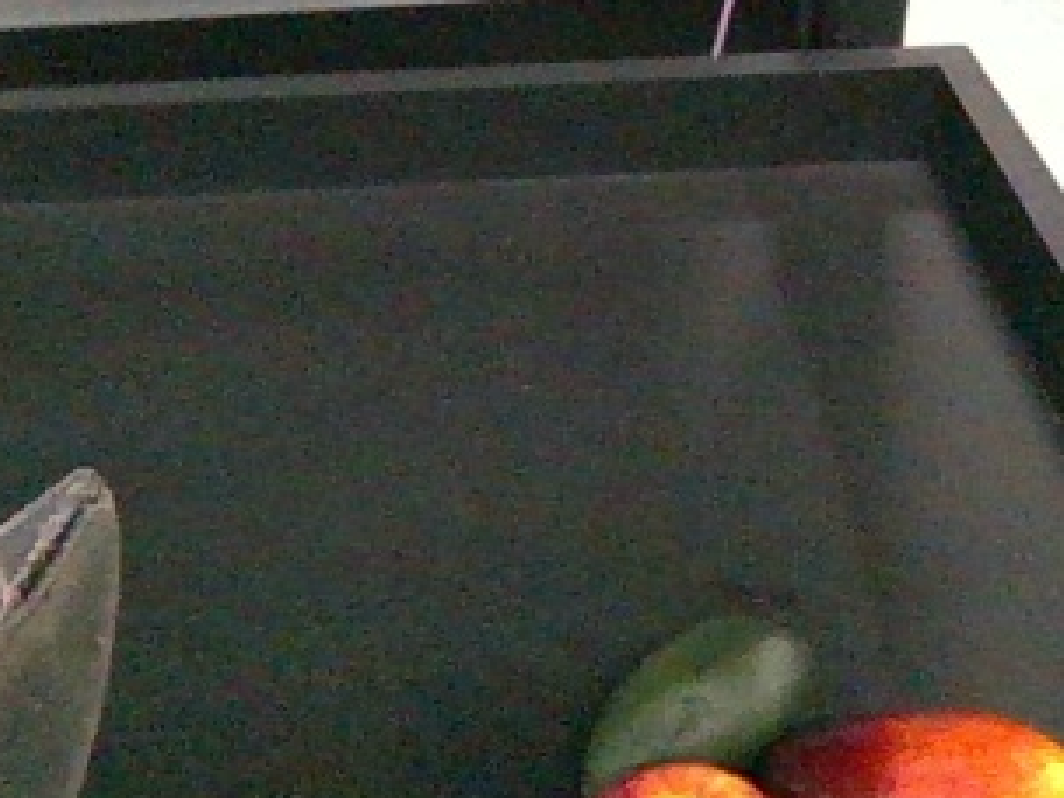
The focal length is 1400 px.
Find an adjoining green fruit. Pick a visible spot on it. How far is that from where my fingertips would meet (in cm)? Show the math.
Where the fingertips would meet: at (683, 533), depth ~ 10.0 cm
Adjoining green fruit: at (719, 694), depth ~ 50.7 cm
Forward = object depth - fingertip depth = 50.7 - 10.0 = 40.7 cm
Right of the fingertips ~ 4.5 cm
Down from the fingertips ~ 15.1 cm
Straight-line distance = sqrt(forward**2 + right**2 + down**2) = sqrt(40.7**2 + 4.5**2 + 15.1**2) = 43.6 cm
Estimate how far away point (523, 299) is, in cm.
78.4
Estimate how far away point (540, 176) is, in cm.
88.5
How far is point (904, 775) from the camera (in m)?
0.47
